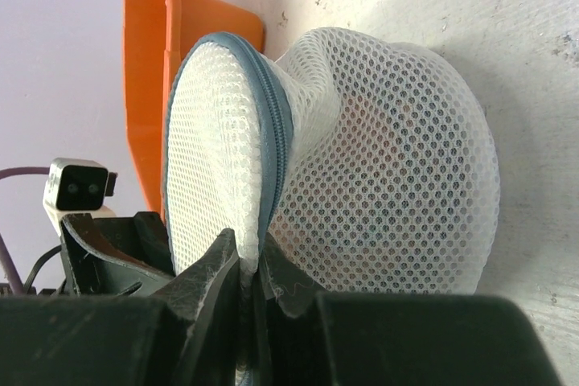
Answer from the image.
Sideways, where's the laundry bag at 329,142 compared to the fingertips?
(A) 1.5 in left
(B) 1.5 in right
(B)

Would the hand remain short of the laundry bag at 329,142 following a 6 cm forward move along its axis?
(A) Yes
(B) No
(B)

